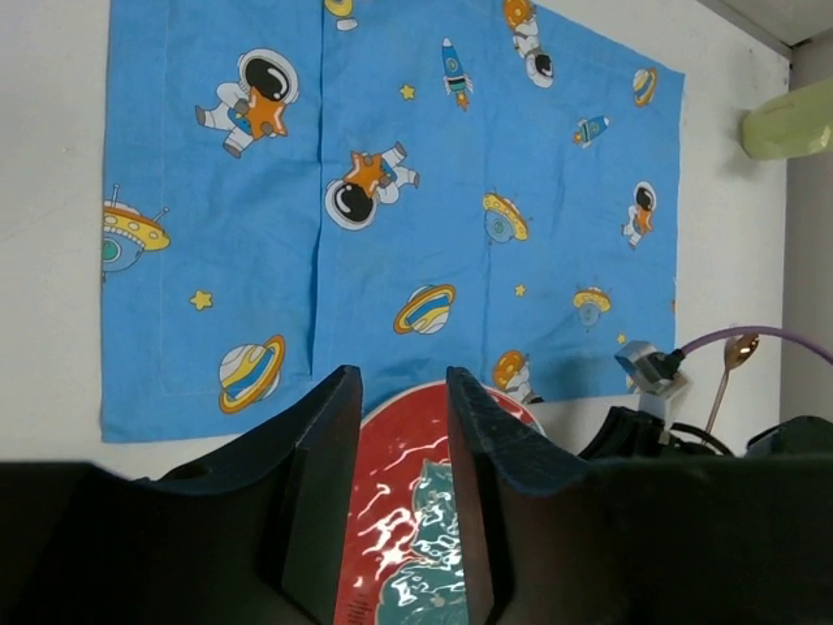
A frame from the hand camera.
In 3D, how far are the fingertips from the cloth at pixel column 404, row 189?
25.8 centimeters
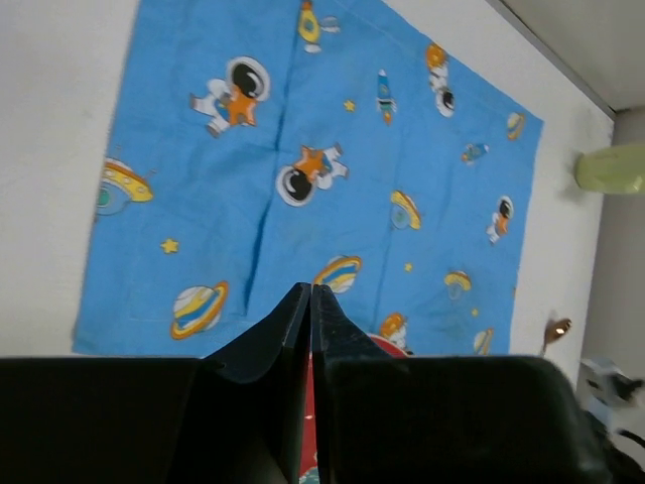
In 3D, how far are the fingertips from the cloth at pixel column 296, row 140?
23.1 centimeters
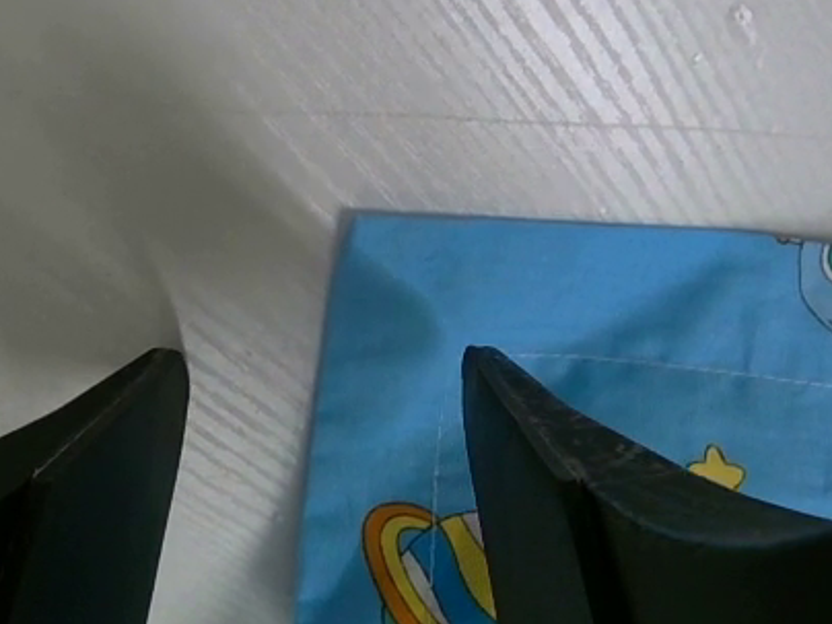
In 3D, how far are the fingertips from the cloth at pixel column 822, row 379?
11.0 centimeters
